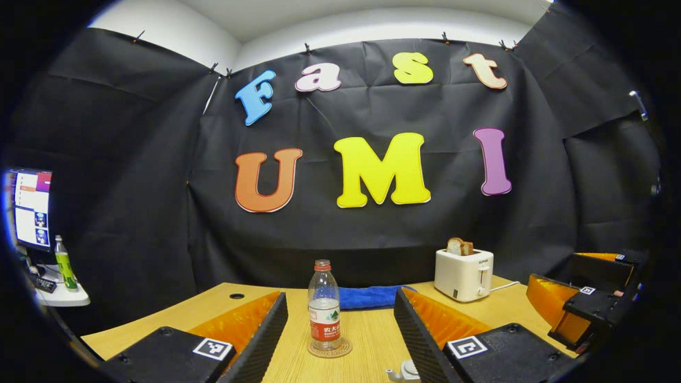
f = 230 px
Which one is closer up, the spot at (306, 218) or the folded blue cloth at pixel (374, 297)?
The folded blue cloth at pixel (374, 297).
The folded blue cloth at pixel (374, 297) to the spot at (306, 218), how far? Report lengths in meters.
0.379 meters.
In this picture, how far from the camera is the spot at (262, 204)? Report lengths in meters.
0.808 meters.
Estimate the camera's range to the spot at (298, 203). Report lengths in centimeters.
78.4 centimeters.
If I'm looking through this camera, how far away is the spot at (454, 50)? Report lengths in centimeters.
81.5 centimeters.
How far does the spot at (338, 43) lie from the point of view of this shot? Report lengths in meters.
1.039 meters.
